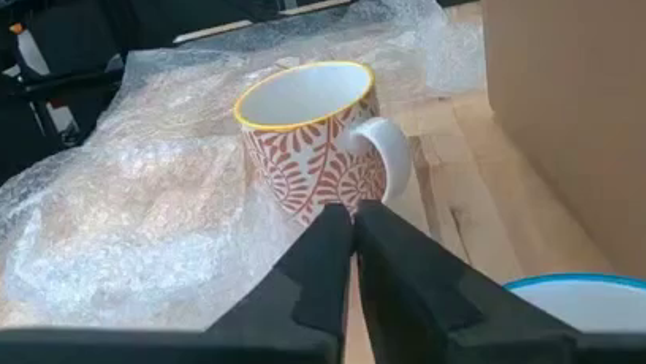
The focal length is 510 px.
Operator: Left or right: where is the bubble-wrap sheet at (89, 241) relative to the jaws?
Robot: left
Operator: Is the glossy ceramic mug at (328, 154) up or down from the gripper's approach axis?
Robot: down
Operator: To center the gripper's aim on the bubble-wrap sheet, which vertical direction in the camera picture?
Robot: down
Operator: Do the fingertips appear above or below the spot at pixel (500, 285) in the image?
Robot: above
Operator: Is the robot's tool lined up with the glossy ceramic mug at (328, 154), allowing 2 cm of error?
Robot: no
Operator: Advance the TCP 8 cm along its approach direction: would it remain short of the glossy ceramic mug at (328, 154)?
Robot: yes
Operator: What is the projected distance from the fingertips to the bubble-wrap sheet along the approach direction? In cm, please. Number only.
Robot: 21.6
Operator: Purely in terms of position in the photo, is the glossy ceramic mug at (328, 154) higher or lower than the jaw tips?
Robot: higher
